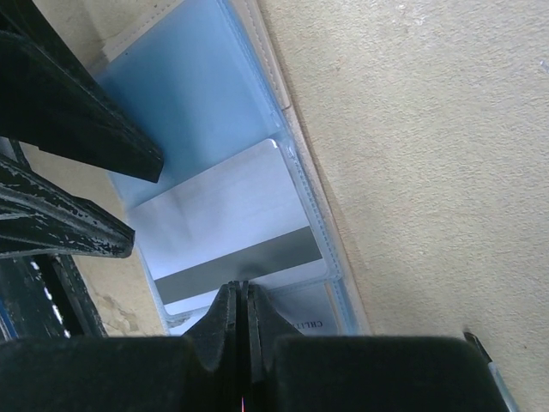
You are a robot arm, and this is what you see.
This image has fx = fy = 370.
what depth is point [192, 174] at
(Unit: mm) Roughly 156 millimeters.
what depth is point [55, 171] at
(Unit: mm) Roughly 205 millimeters.
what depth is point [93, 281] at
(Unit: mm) Roughly 214 millimeters.
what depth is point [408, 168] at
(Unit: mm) Roughly 129 millimeters.
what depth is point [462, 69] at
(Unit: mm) Roughly 116 millimeters.
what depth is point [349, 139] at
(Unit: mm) Roughly 135 millimeters.
